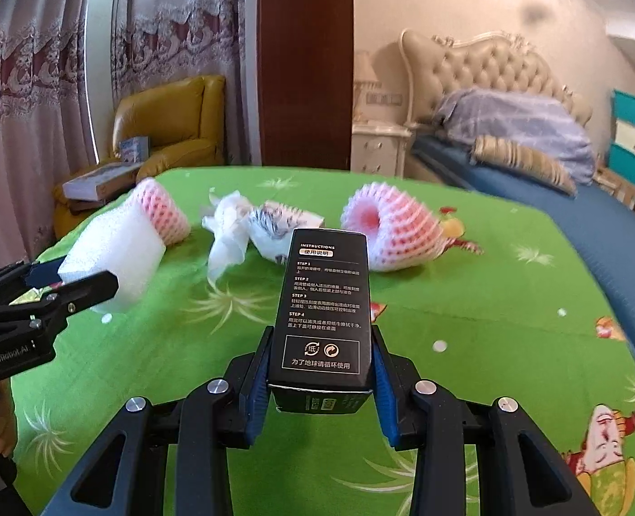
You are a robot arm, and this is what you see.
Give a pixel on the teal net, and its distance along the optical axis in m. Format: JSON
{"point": null, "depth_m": null}
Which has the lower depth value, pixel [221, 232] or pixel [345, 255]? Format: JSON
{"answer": "pixel [345, 255]"}
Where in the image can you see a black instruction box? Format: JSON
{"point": [324, 311]}
